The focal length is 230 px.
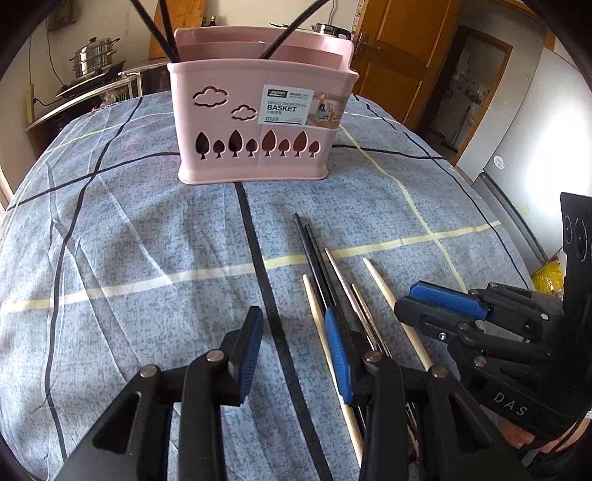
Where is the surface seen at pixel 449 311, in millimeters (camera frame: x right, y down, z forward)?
(90, 33, 105)

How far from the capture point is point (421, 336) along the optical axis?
0.134 metres

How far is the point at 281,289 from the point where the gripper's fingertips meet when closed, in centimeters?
1.6

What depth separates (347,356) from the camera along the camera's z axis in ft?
0.255

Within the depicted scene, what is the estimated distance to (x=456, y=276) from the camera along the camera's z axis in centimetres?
17.1

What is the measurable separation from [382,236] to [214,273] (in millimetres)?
134

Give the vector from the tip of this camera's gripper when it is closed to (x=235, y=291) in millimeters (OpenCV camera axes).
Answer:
(-34, -13, 1)

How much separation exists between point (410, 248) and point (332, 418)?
147 millimetres

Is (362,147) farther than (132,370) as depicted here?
Yes

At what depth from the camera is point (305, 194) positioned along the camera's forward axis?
0.629 feet

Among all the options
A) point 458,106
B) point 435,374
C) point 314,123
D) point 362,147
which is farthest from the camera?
point 458,106

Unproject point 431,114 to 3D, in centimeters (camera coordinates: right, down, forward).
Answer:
(192.0, -193.1, 226.9)

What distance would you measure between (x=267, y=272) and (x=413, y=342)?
10.9cm

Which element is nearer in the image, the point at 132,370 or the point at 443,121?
the point at 132,370

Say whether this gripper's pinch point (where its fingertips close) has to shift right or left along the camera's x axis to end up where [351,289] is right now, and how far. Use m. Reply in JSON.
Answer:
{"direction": "right", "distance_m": 0.039}

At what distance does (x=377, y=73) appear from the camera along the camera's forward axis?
1.034 m

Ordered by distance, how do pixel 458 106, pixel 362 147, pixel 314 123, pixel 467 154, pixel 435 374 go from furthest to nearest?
pixel 458 106 → pixel 467 154 → pixel 362 147 → pixel 314 123 → pixel 435 374

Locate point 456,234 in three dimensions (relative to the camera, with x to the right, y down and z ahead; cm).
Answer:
(18.5, -2.2, 20.8)

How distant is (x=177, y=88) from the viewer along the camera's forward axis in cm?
11.4

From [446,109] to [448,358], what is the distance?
148.95 inches

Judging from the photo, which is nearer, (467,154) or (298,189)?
(298,189)

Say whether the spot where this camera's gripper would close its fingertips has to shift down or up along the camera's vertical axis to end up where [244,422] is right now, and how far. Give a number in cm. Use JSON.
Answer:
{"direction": "down", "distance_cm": 4.9}

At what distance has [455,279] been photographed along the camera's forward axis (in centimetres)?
16.9

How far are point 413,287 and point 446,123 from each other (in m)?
3.873

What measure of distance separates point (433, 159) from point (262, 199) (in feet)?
1.081

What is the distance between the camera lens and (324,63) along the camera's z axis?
15.0 centimetres

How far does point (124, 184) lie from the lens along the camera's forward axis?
0.165 m
